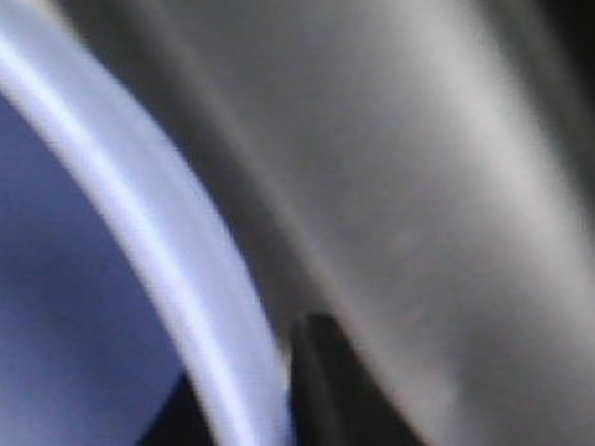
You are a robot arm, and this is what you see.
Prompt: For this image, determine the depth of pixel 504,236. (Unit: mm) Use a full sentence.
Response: Looking through the camera, pixel 504,236 is about 276 mm away.

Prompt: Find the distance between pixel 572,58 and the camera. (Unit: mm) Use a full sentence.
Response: The z-distance from the camera to pixel 572,58 is 259 mm.

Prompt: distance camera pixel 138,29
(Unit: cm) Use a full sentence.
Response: The depth of pixel 138,29 is 23.3 cm.

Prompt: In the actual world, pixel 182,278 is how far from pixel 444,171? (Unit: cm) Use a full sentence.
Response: The distance from pixel 182,278 to pixel 444,171 is 18.1 cm.

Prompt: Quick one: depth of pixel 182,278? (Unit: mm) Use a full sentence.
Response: The distance between the lens and pixel 182,278 is 96 mm.

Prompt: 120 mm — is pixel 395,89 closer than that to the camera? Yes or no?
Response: No

